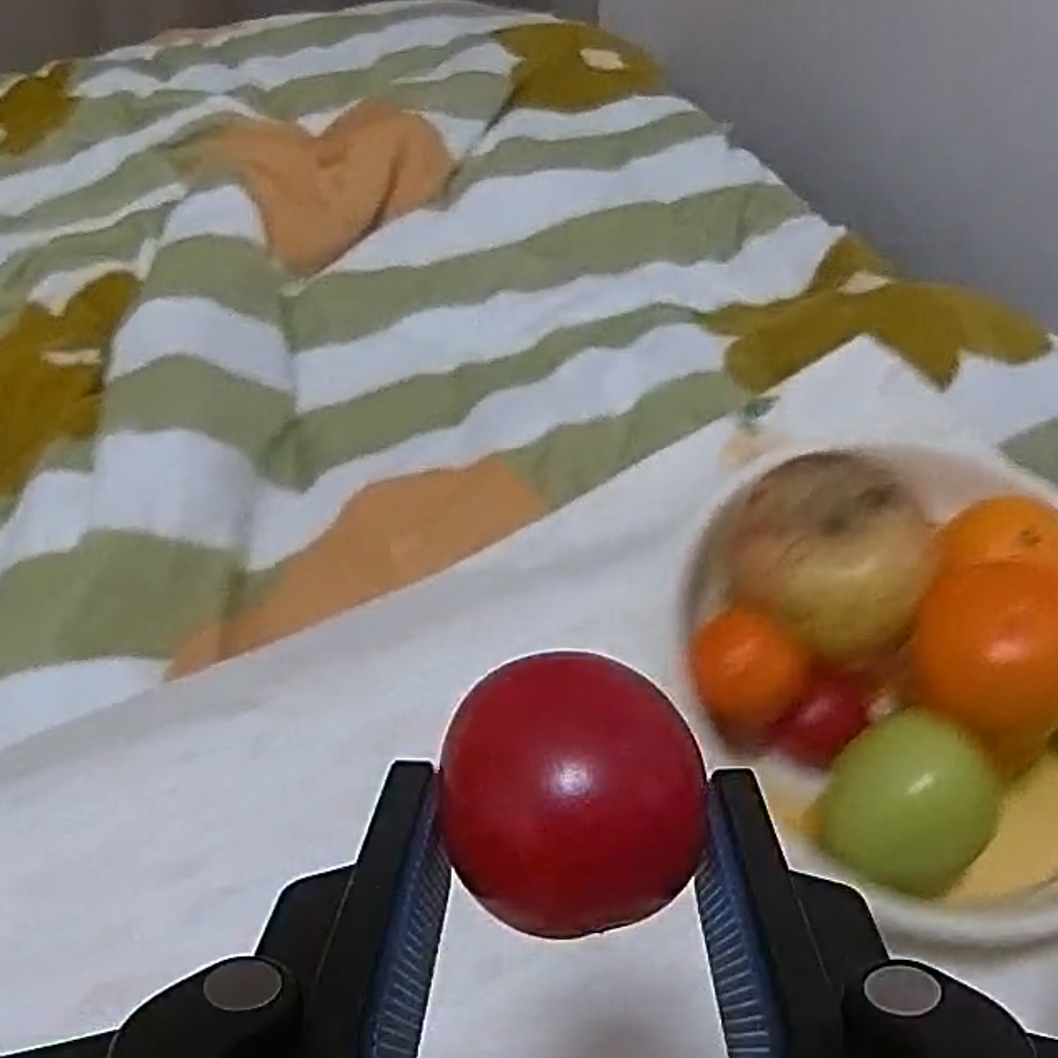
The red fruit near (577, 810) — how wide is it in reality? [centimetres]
3.0cm or so.
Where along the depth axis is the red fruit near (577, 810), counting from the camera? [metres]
0.105m, roughly.
